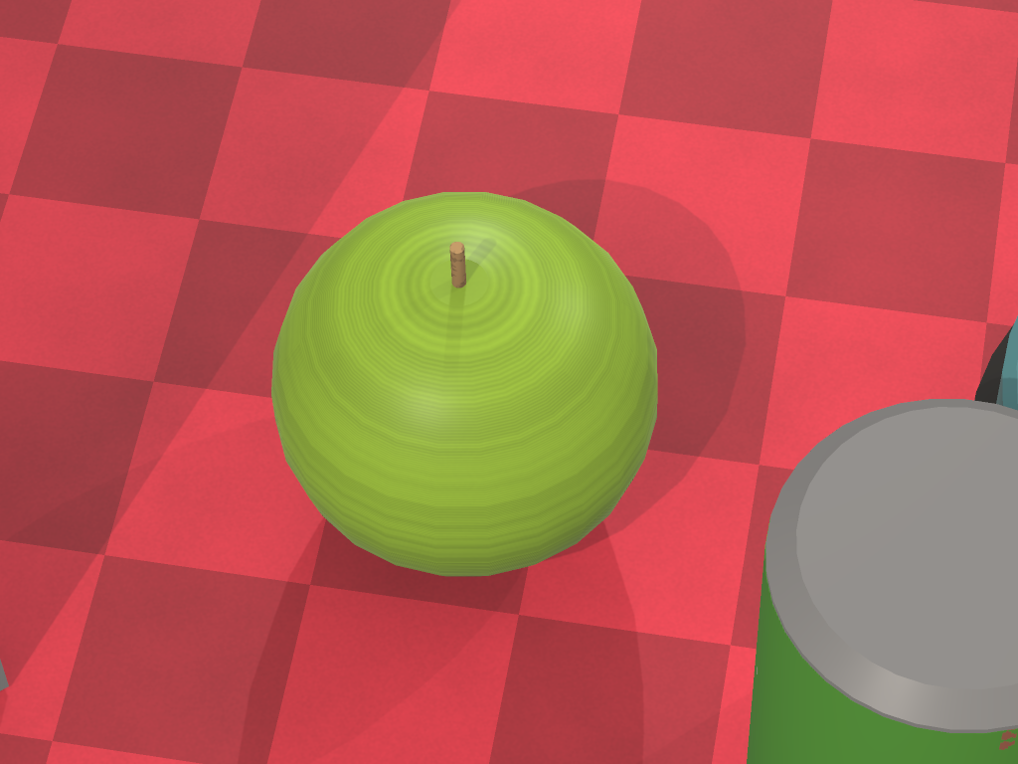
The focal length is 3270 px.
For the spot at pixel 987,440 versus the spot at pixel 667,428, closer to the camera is the spot at pixel 987,440.
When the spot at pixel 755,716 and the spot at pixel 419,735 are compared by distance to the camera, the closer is the spot at pixel 755,716.
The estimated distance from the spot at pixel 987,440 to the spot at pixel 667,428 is 0.165 m.
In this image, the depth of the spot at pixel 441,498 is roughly 0.559 m.
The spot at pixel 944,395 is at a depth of 0.622 m.
